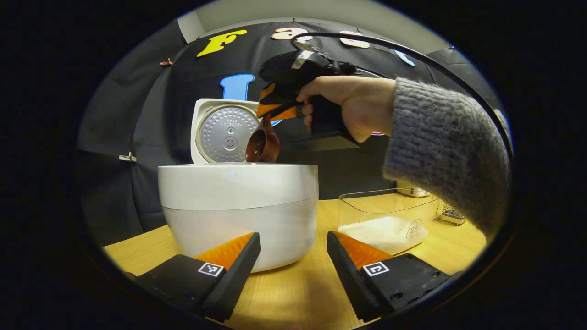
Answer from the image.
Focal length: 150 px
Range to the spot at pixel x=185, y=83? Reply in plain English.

Looks like 46.8 cm.

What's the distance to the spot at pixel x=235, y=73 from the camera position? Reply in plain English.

Around 49.2 cm.

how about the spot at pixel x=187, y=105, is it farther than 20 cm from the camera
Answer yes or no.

Yes.

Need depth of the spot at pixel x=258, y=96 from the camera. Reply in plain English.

It's roughly 51.8 cm from the lens.

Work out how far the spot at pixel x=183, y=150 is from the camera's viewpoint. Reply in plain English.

Depth: 54.2 cm.

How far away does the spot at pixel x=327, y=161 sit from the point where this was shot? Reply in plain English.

It's roughly 61.3 cm from the lens.

